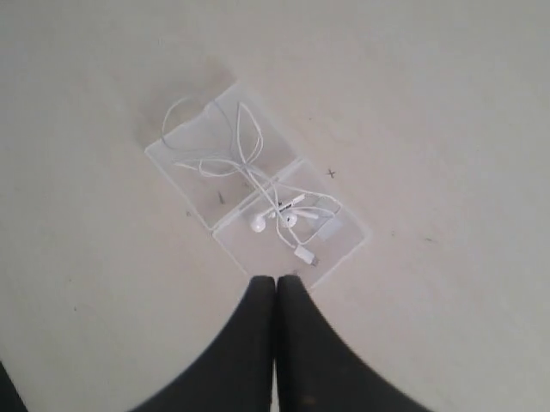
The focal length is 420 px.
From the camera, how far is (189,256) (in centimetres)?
38.1

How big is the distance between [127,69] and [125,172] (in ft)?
0.34

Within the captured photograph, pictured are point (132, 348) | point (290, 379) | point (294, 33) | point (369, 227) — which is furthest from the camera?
point (294, 33)

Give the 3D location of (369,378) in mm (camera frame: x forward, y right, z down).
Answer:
(71, 16, 31)

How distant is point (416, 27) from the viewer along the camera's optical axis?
45.1cm

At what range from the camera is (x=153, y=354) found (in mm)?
360

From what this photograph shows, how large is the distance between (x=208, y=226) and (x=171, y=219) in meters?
0.03

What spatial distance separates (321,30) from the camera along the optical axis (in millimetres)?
441

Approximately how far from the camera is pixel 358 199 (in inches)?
15.90

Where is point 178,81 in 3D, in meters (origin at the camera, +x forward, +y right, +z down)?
(0.416, -0.093, -0.107)

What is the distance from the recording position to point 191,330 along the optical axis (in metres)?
0.37

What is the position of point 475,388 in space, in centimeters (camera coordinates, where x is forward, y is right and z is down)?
(37.1, 17.5, 17.2)

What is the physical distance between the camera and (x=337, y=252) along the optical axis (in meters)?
0.39

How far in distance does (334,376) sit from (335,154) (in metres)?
0.35

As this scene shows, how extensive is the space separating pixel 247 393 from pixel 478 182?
1.342 ft

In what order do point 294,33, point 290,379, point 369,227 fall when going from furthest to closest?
point 294,33 → point 369,227 → point 290,379

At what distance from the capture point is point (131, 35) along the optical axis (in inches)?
16.65

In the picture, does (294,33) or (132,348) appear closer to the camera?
(132,348)

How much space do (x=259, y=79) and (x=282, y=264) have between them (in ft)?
0.60

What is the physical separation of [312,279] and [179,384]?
324mm

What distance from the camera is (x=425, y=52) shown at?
17.51 inches

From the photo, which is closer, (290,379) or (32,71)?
(290,379)

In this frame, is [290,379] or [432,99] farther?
[432,99]
